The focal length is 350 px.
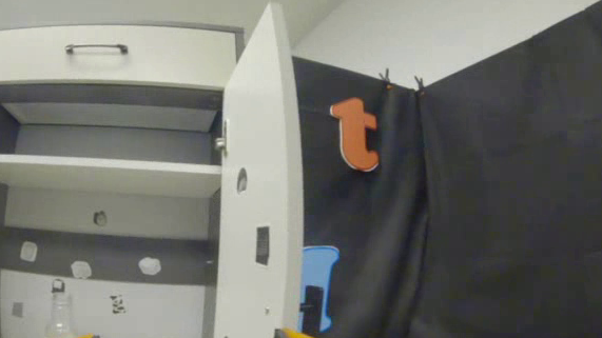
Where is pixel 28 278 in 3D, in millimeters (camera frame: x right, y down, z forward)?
(-578, 275, 528)

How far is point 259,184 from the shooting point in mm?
362

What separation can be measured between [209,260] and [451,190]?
0.902m

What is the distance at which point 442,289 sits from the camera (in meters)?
1.060

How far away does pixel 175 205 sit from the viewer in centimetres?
72.8

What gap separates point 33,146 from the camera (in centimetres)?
60.6

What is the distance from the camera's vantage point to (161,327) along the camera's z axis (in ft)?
2.105

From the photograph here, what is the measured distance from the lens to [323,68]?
47.20 inches

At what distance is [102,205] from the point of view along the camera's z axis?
0.656 meters

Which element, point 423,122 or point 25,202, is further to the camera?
point 423,122

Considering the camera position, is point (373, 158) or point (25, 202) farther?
point (373, 158)

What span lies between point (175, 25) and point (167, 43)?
5.9 cm

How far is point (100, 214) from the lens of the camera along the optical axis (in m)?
0.649

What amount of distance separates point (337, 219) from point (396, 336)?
54.0 centimetres

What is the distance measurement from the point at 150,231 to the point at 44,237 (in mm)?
249

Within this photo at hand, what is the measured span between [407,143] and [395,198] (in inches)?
10.36

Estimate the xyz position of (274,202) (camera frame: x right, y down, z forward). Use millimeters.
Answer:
(-24, 36, 317)

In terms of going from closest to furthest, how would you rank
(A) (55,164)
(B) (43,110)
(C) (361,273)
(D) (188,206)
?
1. (A) (55,164)
2. (B) (43,110)
3. (D) (188,206)
4. (C) (361,273)

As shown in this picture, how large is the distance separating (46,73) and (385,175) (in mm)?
1040

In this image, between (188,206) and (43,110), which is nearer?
(43,110)

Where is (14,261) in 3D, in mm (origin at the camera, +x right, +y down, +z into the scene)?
(-614, 231, 520)

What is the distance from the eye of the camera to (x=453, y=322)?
96.6 cm

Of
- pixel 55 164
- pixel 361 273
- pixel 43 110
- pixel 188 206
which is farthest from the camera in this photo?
pixel 361 273
